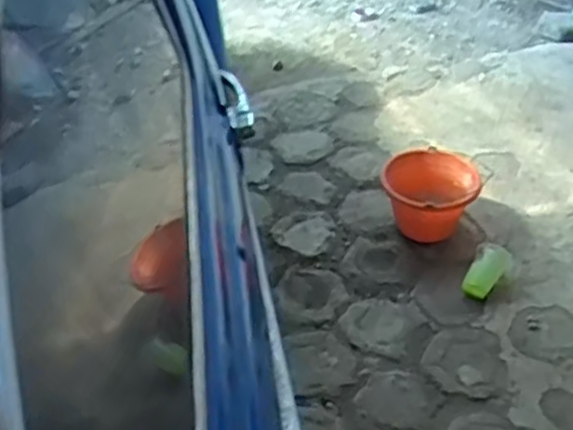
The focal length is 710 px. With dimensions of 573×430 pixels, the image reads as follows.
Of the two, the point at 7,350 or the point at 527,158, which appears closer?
the point at 7,350

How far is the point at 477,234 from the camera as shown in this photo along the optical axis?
5.897ft

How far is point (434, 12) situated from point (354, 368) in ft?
5.424

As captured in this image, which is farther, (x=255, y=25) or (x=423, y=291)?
(x=255, y=25)

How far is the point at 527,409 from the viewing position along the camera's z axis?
1.429m

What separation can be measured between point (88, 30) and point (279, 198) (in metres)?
1.225

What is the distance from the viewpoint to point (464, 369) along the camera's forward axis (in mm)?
1501

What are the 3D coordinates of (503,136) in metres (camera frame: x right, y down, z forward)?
(0.638, -0.231, 2.062)

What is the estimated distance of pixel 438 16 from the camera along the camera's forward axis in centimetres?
269.9

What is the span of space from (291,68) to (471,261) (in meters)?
1.121

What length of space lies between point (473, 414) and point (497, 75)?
4.007 feet

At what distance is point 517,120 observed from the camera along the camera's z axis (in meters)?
2.102

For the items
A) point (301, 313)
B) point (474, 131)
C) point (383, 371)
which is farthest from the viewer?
point (474, 131)

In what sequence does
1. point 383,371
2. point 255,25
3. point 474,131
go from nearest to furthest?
point 383,371 < point 474,131 < point 255,25

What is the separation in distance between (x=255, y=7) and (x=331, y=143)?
38.69 inches

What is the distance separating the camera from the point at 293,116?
224.1 cm

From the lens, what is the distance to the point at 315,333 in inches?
62.67

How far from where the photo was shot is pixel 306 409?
4.791ft

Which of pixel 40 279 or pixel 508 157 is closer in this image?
pixel 508 157

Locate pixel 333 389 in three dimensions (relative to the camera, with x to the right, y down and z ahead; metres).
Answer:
(0.100, 0.369, 1.492)

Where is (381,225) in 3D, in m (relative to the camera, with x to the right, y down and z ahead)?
(0.253, 0.028, 1.866)

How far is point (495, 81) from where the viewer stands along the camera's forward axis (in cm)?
222.8

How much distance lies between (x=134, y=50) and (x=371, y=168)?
4.130 ft
